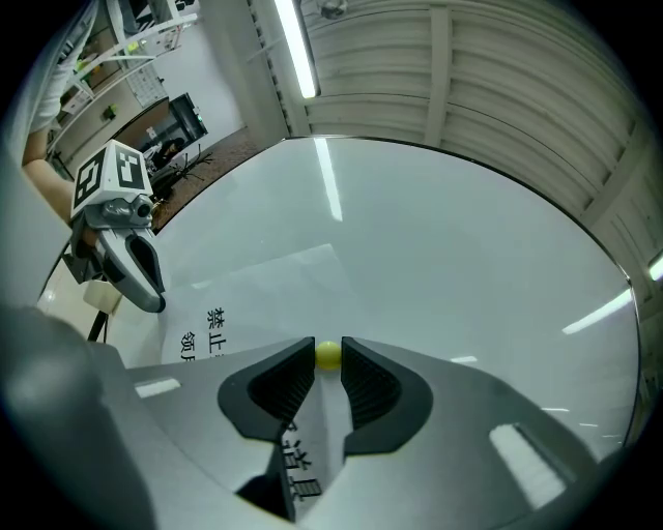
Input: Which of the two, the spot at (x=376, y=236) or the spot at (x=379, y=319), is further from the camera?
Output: the spot at (x=376, y=236)
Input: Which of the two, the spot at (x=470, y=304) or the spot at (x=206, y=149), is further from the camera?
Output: the spot at (x=206, y=149)
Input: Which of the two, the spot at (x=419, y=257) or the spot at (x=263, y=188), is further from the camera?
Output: the spot at (x=263, y=188)
